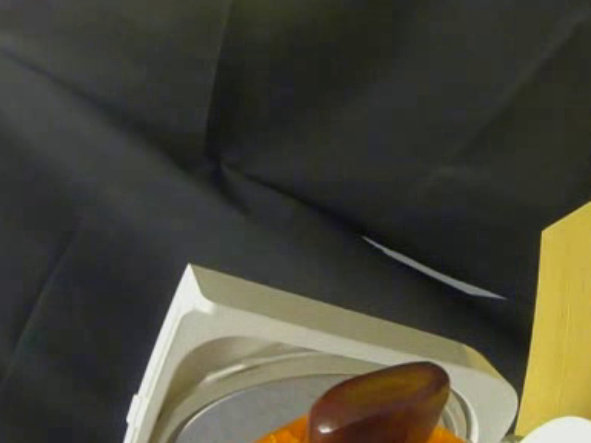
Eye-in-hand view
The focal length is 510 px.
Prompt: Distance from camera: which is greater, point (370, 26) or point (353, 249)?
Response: point (353, 249)

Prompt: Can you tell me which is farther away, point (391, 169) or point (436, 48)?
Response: point (391, 169)

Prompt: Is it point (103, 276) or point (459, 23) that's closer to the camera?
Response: point (459, 23)

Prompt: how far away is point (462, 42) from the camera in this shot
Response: 55.1 cm

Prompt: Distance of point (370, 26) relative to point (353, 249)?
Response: 56.5 cm

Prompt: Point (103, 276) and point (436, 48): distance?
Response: 74.5 cm

